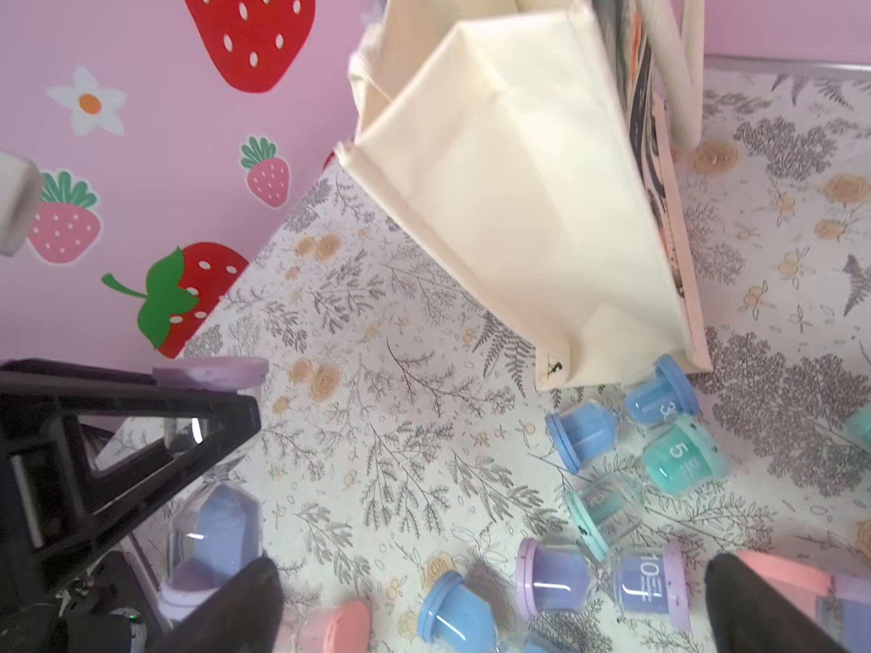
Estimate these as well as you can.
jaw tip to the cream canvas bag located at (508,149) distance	17 centimetres
